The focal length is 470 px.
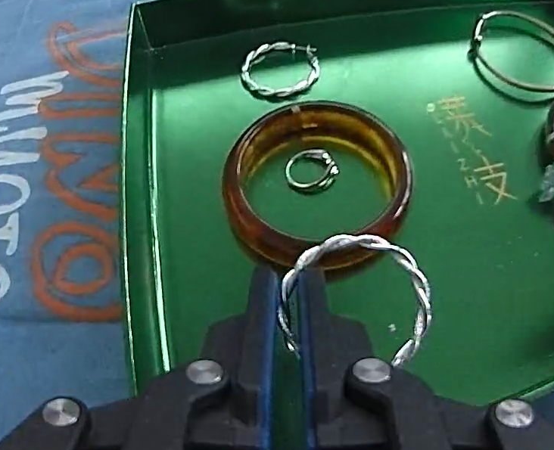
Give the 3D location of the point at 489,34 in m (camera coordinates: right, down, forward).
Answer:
(0.125, -0.108, 0.234)

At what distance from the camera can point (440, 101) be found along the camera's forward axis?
0.210m

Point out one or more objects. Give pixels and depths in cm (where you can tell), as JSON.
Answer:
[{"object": "thick amber bangle", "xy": [316, 187]}, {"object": "small twisted silver hoop", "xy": [280, 70]}, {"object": "twisted silver bangle", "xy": [409, 289]}, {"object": "green tray", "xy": [515, 313], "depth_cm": 15.8}]

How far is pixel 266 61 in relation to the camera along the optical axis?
0.228 meters

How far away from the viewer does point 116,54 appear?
245 mm

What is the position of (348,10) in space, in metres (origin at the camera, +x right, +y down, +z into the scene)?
(0.040, -0.119, 0.239)

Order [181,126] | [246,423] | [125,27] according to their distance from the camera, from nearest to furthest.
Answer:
[246,423], [181,126], [125,27]

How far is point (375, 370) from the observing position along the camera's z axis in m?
0.080

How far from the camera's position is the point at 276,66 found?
22.6cm

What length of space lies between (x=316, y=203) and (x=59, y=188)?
0.117 meters

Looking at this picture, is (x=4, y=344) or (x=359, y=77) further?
(x=359, y=77)

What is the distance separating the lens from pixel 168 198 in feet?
0.627

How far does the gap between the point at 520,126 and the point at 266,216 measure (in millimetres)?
131

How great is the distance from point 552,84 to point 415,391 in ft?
0.704

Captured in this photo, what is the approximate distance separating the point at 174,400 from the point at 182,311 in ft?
0.312

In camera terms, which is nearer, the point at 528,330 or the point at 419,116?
the point at 528,330

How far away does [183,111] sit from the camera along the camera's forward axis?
0.216m

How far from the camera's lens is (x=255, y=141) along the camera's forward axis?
7.35 inches
